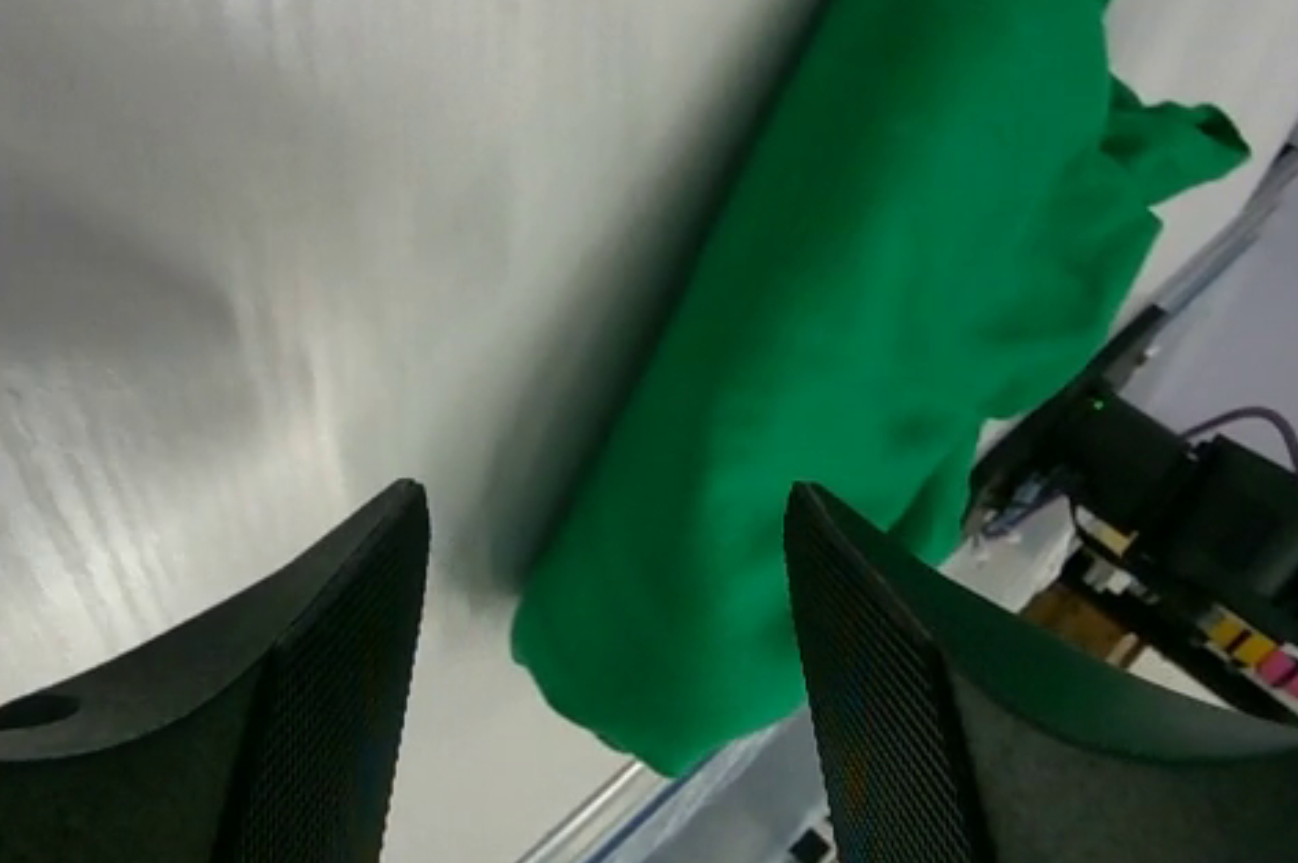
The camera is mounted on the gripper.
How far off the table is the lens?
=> It's 10.3 cm up.
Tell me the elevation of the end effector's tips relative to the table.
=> I'd estimate 4.1 cm.
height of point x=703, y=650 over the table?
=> Its height is 4.9 cm.
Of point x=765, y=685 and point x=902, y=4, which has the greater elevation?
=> Point x=765, y=685 is higher.
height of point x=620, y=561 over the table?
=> It's 2.9 cm up.
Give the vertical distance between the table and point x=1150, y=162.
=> Its height is 3.6 cm.
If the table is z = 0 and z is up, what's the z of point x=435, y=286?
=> Its height is 0.0 cm.
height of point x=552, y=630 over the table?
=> Its height is 2.3 cm.
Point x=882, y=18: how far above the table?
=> Its height is 1.7 cm.
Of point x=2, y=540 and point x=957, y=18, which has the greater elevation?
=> It's point x=957, y=18.
